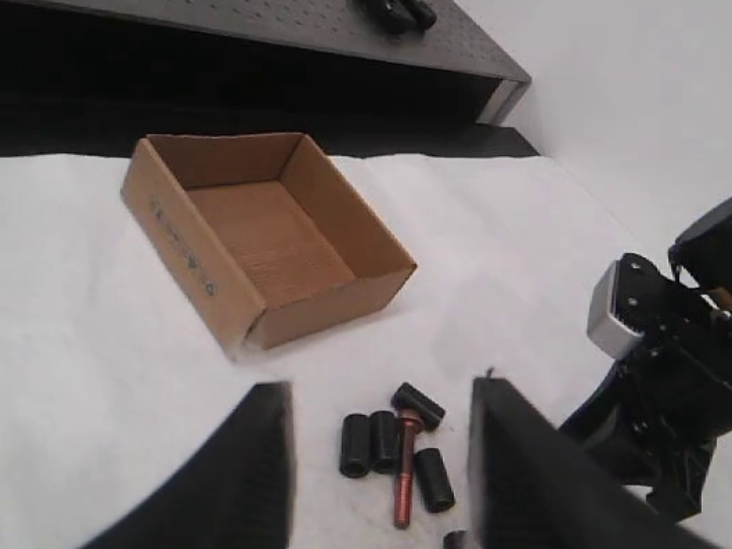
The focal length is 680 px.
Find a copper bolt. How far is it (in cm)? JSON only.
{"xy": [410, 423], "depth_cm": 43.0}
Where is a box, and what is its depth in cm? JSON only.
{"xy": [271, 244], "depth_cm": 50.5}
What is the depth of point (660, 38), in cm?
81.3
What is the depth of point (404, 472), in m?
0.406
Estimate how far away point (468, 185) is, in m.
0.737
